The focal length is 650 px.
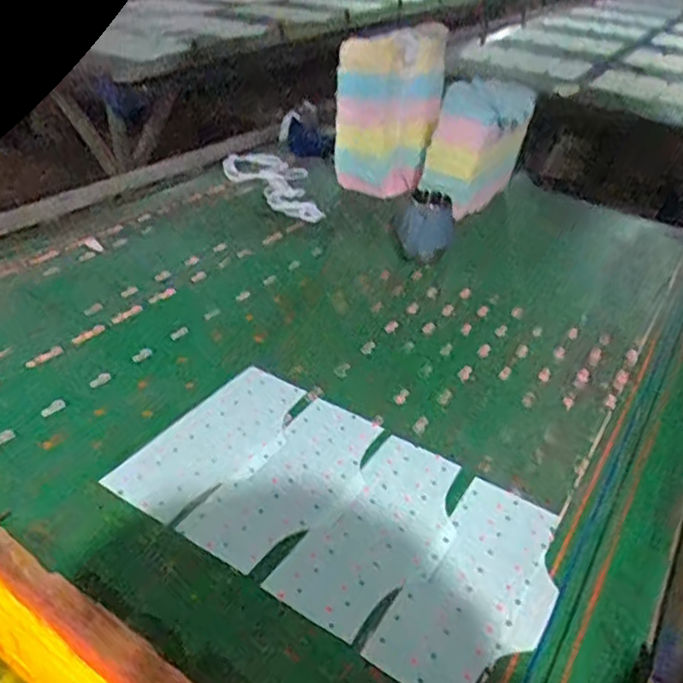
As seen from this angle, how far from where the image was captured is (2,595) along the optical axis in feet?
2.05

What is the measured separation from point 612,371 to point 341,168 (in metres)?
0.85

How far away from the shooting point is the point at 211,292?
116.5cm

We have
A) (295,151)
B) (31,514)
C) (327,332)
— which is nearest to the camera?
(31,514)

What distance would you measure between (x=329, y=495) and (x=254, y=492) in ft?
0.29

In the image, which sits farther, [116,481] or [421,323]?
[421,323]

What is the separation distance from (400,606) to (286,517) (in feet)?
0.54

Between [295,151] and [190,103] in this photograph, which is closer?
[295,151]

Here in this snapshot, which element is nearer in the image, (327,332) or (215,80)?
(327,332)

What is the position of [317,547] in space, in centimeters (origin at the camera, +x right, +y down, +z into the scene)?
(-2.5, 22.2, 70.5)

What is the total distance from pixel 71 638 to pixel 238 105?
219.3 centimetres

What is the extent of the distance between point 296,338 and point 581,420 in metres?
0.44

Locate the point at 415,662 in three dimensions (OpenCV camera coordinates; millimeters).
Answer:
(69, 300, 611)

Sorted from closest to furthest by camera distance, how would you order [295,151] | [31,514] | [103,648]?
1. [103,648]
2. [31,514]
3. [295,151]

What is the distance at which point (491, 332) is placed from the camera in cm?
107.7

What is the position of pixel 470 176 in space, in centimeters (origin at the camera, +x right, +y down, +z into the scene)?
(30.6, -39.2, 155.2)

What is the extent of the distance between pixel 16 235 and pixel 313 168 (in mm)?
857

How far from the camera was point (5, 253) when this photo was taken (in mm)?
1186

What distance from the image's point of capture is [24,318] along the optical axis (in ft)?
3.37

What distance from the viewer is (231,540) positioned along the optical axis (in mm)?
706

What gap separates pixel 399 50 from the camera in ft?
4.64

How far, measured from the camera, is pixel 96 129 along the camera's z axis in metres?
2.31

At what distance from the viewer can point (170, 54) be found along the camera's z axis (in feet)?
7.72
